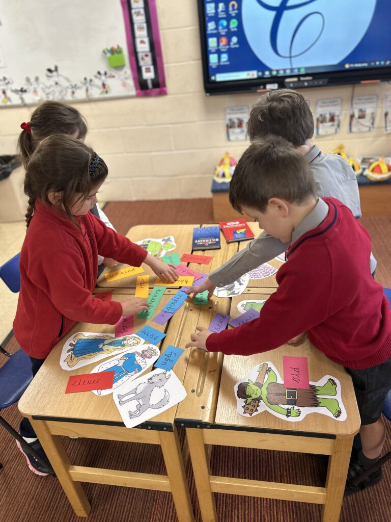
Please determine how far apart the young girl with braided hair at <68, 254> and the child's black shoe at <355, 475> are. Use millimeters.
About 1169 millimeters, straight-line.
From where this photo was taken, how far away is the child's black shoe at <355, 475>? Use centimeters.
Around 169.1 centimeters.
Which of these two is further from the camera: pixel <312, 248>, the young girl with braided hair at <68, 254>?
The young girl with braided hair at <68, 254> is more distant.
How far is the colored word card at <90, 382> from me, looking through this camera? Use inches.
56.5 inches.
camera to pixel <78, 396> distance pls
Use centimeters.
Close to 140.8 centimeters.
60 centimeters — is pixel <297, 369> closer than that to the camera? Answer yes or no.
No.
